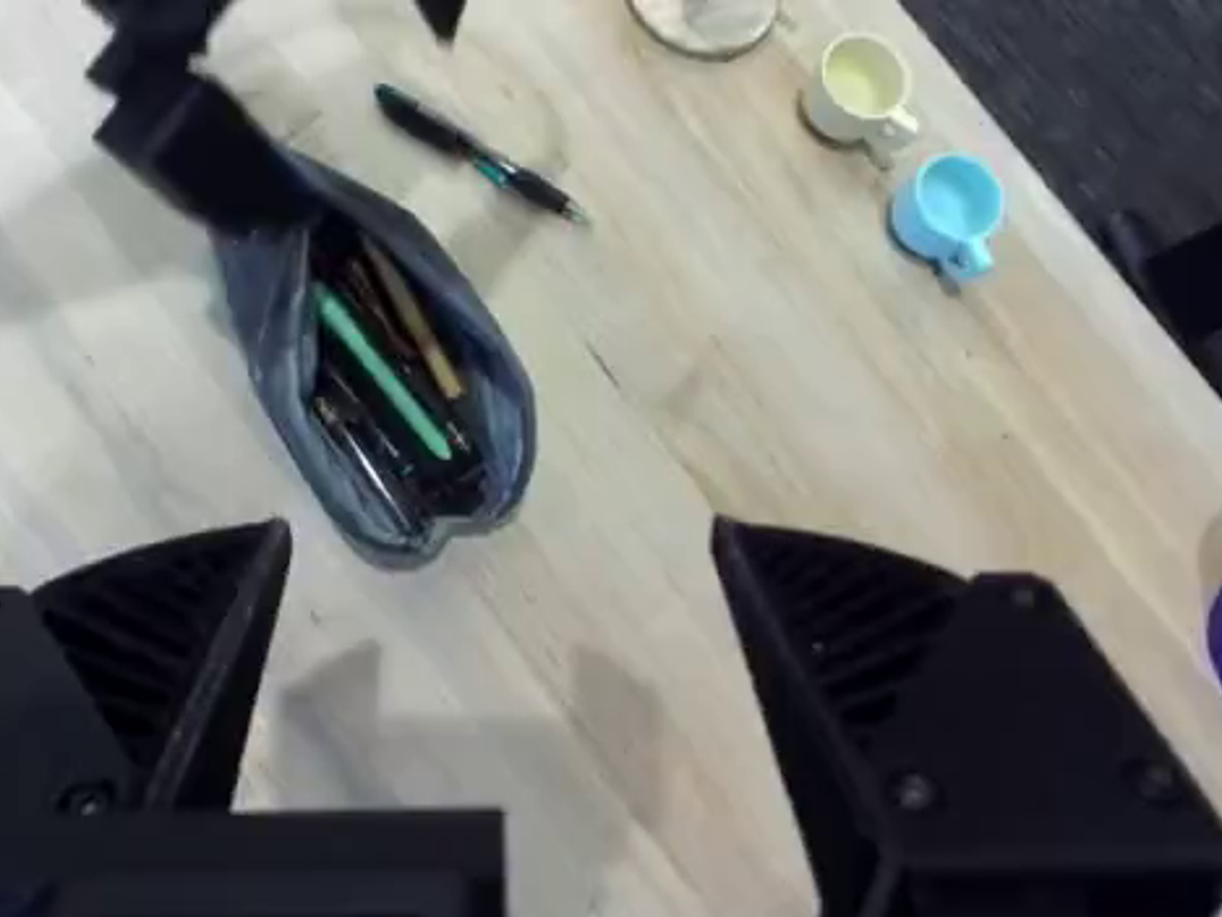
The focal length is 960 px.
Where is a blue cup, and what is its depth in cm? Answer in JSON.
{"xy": [951, 199], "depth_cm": 57.1}
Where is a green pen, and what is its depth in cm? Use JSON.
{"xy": [330, 309], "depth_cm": 48.6}
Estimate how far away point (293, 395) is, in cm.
43.8
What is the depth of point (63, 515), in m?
0.49
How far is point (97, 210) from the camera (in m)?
0.52
